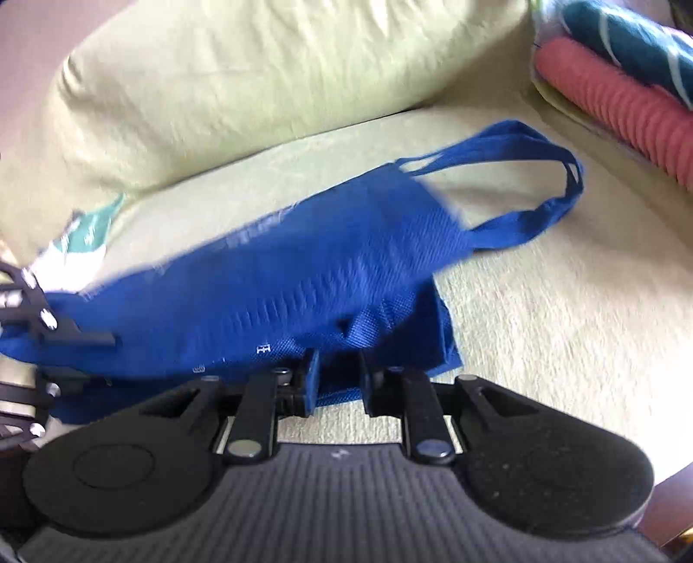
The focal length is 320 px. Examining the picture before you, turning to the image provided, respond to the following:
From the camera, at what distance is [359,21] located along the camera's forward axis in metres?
0.44

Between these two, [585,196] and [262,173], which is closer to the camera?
[585,196]

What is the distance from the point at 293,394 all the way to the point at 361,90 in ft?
1.97

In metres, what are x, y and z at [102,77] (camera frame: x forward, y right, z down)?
(0.484, -0.546, -0.480)

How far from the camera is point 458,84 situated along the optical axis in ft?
1.69

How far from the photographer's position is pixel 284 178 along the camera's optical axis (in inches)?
18.91

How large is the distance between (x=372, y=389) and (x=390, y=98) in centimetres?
59.9

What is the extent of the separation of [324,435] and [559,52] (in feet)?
2.34

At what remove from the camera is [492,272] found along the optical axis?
207 millimetres

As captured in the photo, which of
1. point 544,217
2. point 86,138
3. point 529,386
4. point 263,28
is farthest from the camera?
point 86,138

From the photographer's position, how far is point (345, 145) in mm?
510

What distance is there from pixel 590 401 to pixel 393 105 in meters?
0.59

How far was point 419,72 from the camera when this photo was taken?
1.652ft

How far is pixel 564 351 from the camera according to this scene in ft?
0.53

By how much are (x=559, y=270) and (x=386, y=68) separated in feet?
1.66

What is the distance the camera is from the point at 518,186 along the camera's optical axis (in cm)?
26.3

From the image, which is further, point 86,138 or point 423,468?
point 86,138

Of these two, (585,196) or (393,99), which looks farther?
(393,99)

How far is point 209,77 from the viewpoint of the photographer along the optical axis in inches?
19.97

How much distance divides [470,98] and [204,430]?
2.233 feet

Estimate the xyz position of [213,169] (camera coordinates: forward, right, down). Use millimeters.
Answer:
(647, -274, -253)

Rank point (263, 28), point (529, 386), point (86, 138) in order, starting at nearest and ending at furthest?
point (529, 386) < point (263, 28) < point (86, 138)

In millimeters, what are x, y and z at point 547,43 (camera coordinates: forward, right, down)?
(407, 420, -483)
